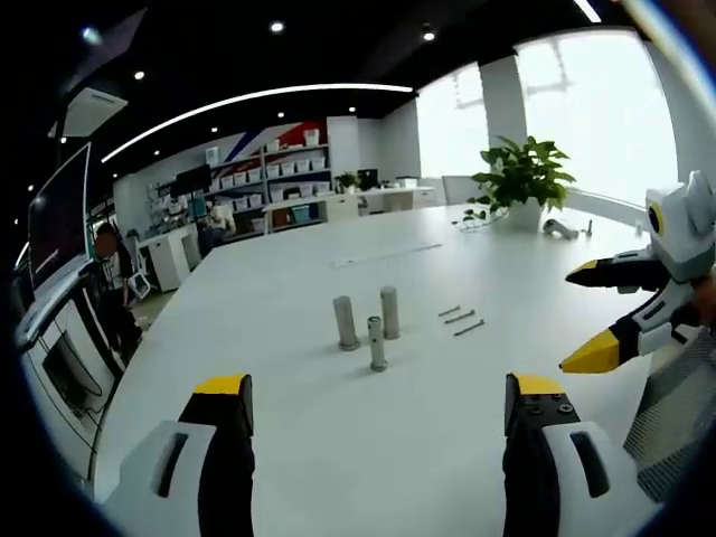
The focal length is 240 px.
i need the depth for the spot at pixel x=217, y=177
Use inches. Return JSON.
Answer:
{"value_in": 162.7}
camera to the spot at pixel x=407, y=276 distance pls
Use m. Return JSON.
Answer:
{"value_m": 0.456}
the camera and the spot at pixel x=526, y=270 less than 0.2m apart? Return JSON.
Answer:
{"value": false}
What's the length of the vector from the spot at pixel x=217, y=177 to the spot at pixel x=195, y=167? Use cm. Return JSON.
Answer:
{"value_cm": 71.7}
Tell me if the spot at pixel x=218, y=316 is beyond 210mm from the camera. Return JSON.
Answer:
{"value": true}
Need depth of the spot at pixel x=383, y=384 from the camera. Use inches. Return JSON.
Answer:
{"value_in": 8.6}
